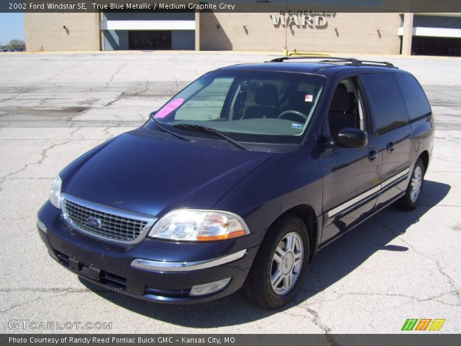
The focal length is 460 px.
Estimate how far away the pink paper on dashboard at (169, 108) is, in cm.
465.2
